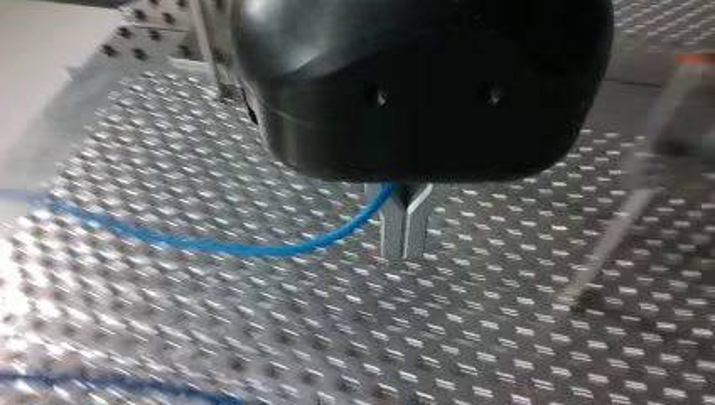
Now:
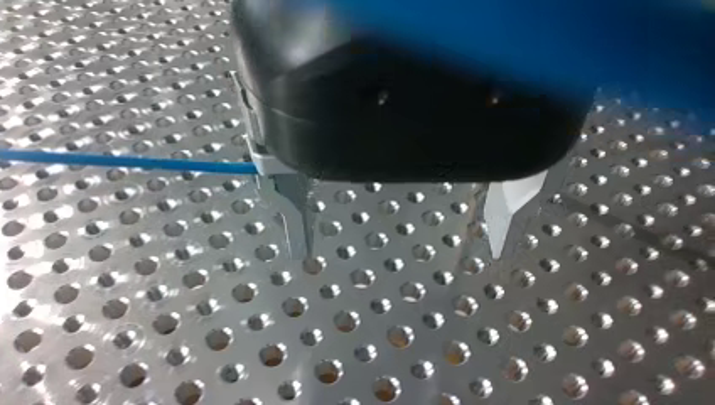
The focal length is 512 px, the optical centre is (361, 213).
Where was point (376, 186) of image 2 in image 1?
[494, 325]
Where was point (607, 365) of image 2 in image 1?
out of view
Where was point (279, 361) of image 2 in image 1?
out of view
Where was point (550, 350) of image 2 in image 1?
out of view
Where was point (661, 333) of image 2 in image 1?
out of view
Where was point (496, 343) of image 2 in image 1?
out of view
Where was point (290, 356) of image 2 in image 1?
out of view
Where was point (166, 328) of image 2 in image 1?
out of view
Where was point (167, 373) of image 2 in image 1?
out of view
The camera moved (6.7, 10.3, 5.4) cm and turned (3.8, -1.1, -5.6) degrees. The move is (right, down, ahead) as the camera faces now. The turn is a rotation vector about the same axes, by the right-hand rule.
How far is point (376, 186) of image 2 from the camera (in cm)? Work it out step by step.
Same point in image 1: (494, 325)
Lens distortion: small
Without the rotation = (494, 325) rotated by (-3.8, 1.1, 5.6) degrees = (493, 375)
Disparity in y = 375 - 186 = 189 px
Pixels from centre = 375 - 213 = 162 px
Depth = (focal length × move down - pixels from centre × move ahead) / disparity = (512 × 10.3 - 162 × 5.4) / 189 = (5273.6 - 874.8) / 189 = 4398.8 / 189 = 23.3 cm
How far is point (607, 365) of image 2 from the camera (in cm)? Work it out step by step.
Same point in image 1: out of view, so can't triangulate
Depth by eye ≈ 17.9 cm
